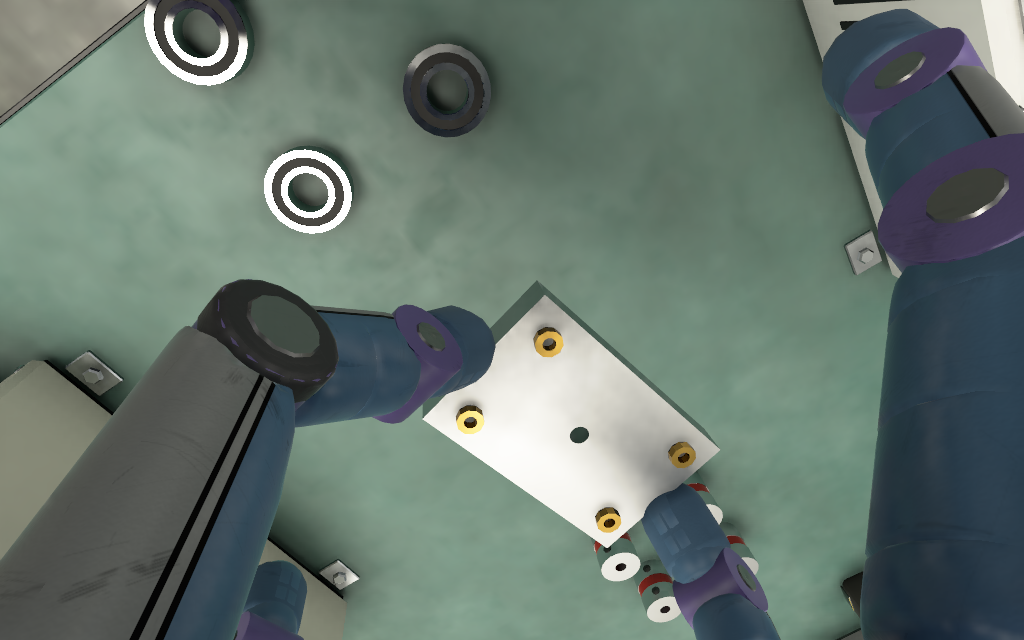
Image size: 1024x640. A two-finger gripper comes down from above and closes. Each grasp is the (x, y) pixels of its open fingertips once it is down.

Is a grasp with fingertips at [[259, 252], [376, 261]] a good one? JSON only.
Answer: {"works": false, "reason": "misses"}

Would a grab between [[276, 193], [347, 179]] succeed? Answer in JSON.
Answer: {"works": false, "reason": "too_narrow"}

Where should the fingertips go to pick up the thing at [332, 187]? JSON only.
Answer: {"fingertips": [[255, 145], [364, 225]]}

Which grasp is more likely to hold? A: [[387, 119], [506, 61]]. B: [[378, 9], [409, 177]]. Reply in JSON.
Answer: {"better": "A", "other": "slips"}

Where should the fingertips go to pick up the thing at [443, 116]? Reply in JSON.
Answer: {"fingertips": [[384, 110], [507, 71]]}

